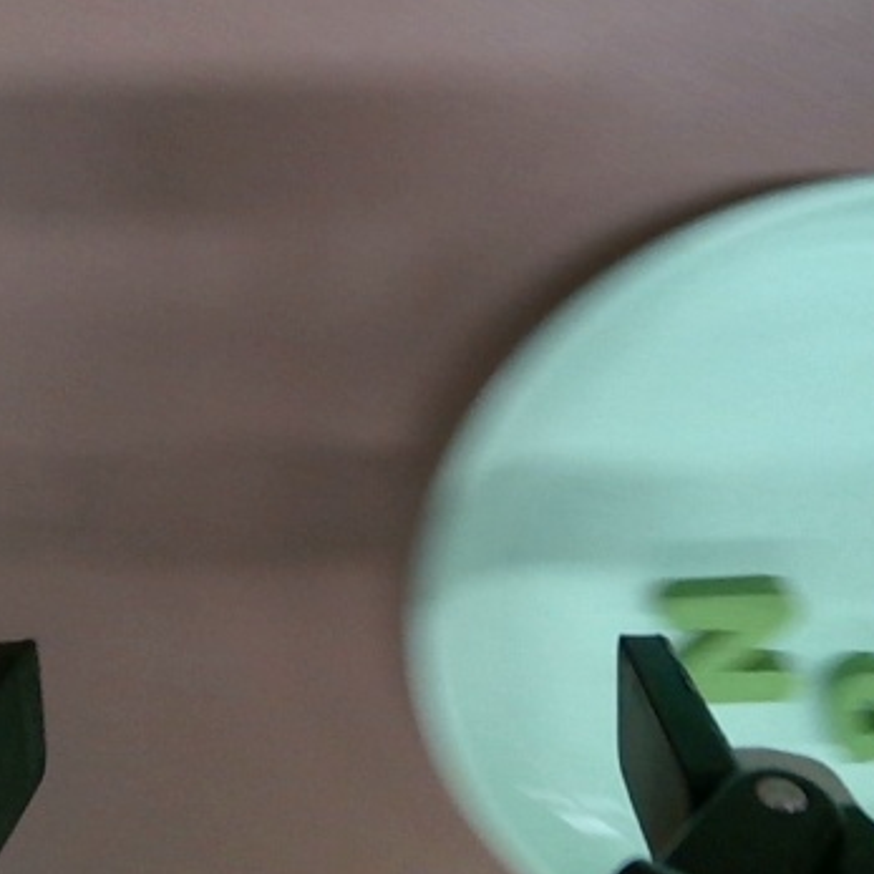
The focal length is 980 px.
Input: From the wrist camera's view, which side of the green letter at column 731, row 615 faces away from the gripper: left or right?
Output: right
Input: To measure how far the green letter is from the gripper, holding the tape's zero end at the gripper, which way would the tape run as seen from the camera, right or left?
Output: right
